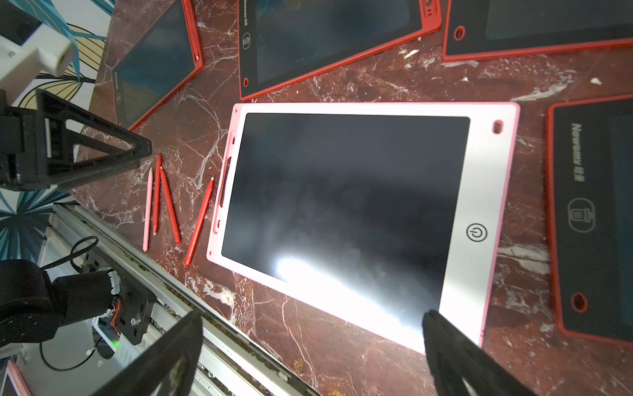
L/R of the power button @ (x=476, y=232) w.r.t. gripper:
right
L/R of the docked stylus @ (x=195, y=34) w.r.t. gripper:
left
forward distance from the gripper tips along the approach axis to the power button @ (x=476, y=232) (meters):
0.076
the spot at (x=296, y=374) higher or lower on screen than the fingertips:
lower
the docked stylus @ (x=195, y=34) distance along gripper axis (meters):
0.331
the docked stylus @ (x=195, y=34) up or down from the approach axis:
up
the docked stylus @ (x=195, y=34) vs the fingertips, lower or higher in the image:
higher
